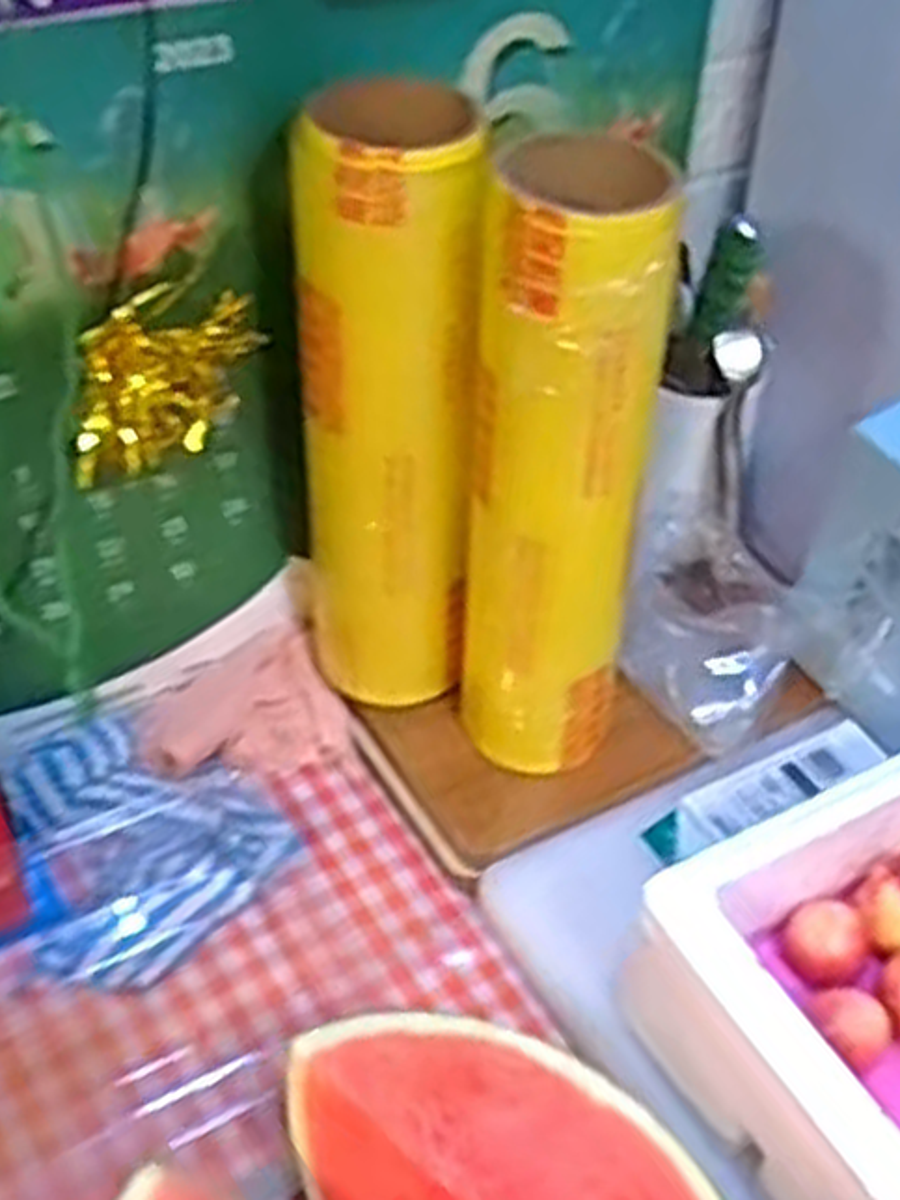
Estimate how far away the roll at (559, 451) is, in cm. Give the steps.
Opposite edges: (591, 133), (531, 773)
Physical size ≈ 33.8 cm
Size in pixels = √((591 - 531)² + (773 - 133)²) = 643 px
Focal length ≈ 1420 px
Depth = focal length · physical size / size in pixels = 1420 · 33.8 / 643 = 74.6 cm
